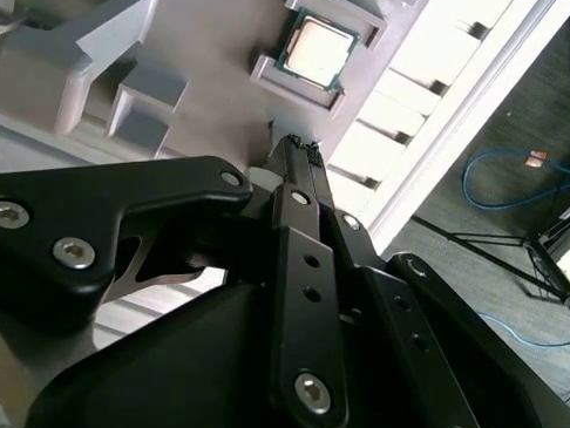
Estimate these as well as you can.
Input: The cpu at pixel (318, 47) vs the surface at (537, 416), which is nearer the lens?
Output: the surface at (537, 416)
Input: How far away does the surface at (170, 334) sit from the point where this was shot in centimeters? Roughly is fine.
Output: approx. 7 centimetres
Input: So which is further, the surface at (40, 328) or the surface at (59, 114)?
Output: the surface at (59, 114)
